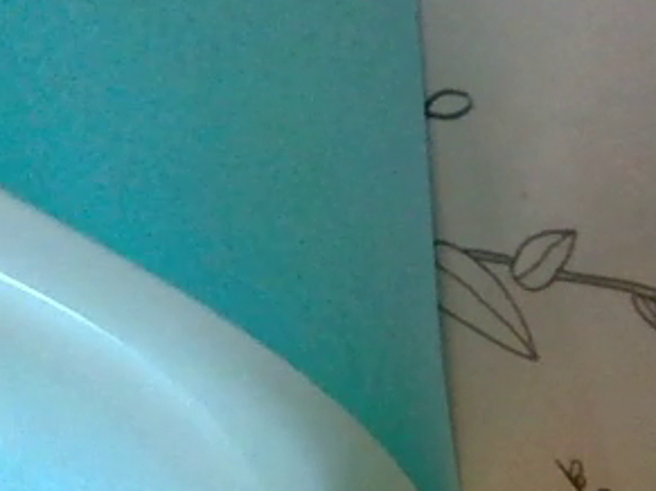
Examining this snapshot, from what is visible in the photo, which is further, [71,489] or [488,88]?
[71,489]

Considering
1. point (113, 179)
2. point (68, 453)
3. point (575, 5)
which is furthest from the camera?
point (68, 453)

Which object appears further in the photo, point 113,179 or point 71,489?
point 71,489

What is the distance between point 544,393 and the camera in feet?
0.208

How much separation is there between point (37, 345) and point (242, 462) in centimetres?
4.5

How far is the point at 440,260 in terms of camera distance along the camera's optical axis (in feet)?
0.217

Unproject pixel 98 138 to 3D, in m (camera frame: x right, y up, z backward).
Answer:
(-0.019, 0.009, -0.071)

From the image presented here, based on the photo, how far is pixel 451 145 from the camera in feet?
0.200

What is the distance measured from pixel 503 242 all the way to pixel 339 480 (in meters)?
0.033

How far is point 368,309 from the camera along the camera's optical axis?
0.071m

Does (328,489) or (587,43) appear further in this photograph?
(328,489)

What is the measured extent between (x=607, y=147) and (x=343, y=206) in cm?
2.2

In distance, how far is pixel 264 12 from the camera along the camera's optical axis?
64mm

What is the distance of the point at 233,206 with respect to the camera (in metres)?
0.071

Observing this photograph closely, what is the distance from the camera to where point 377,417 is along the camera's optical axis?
0.075 metres

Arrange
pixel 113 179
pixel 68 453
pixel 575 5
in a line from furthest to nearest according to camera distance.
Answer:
1. pixel 68 453
2. pixel 113 179
3. pixel 575 5

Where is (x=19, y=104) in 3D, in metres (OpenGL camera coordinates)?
(-0.025, 0.011, -0.070)

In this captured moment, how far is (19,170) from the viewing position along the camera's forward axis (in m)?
0.072

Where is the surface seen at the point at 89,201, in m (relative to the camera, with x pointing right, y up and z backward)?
(-0.020, 0.004, -0.073)

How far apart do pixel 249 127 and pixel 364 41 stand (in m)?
0.012

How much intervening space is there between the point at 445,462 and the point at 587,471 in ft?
0.045

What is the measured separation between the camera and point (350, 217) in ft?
0.225
